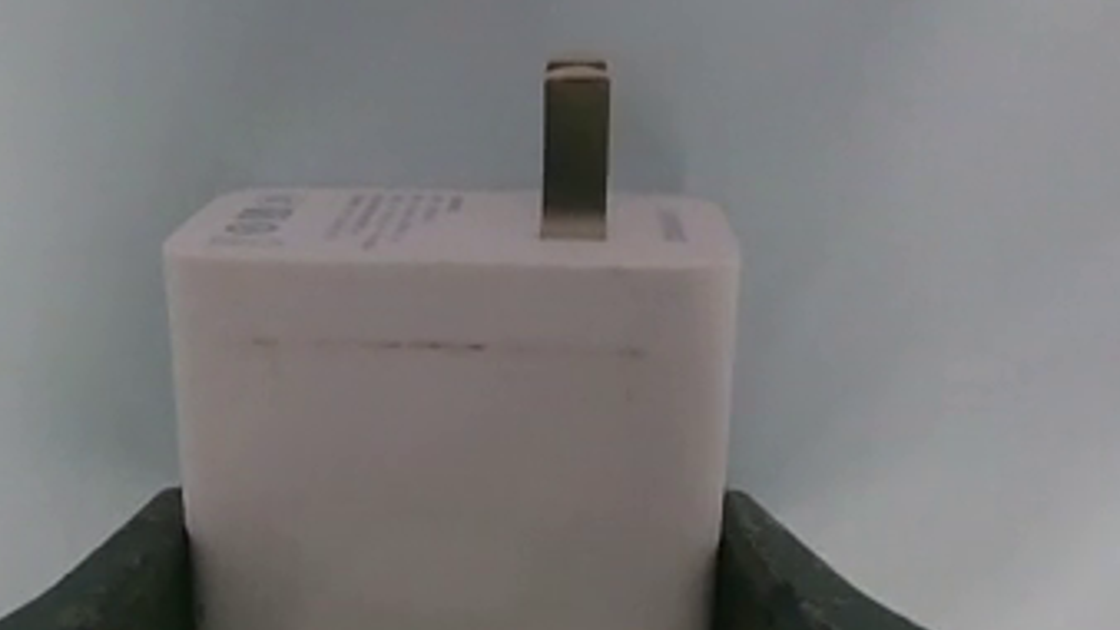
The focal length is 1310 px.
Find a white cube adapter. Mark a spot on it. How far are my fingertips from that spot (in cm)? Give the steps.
Where the fingertips would meet: pixel (449, 501), depth: about 14.9 cm
White cube adapter: pixel (452, 396), depth: about 12.4 cm
Ahead = object depth - fingertip depth = 12.4 - 14.9 = -2.5 cm
Right of the fingertips: about 0.1 cm
Down from the fingertips: about -1.3 cm
Distance = sqrt(ahead^2 + right^2 + down^2) = sqrt((-2.5)^2 + 0.1^2 + (-1.3)^2) = 2.8 cm
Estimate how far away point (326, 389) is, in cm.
12.5
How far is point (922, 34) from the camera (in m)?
0.140
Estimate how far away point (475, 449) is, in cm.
12.5
